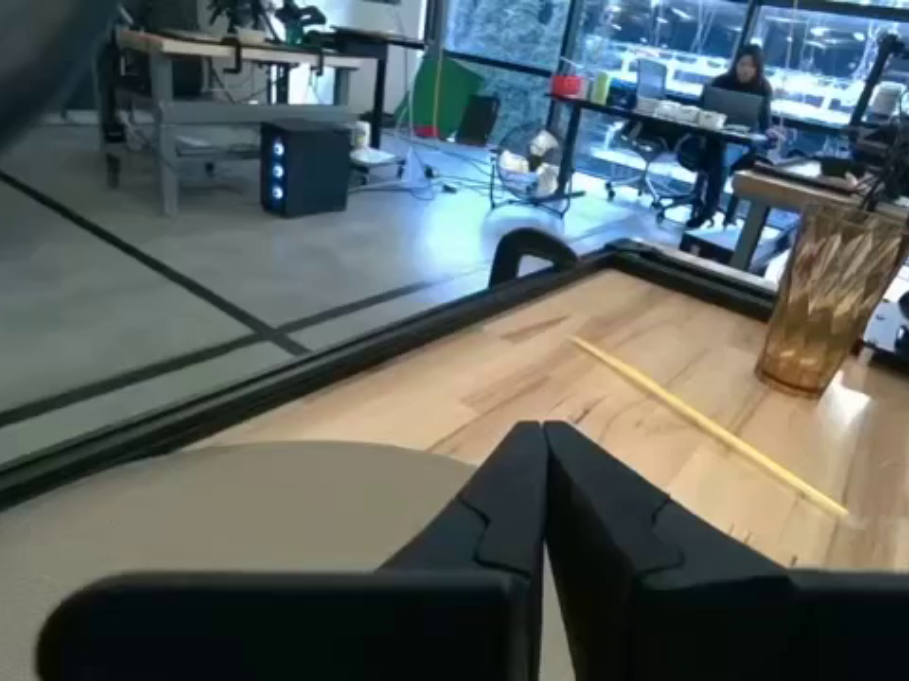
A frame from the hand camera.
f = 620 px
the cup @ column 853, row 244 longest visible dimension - 16.2 centimetres.
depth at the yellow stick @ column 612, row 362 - 54.0 centimetres.
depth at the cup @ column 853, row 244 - 48.1 centimetres.
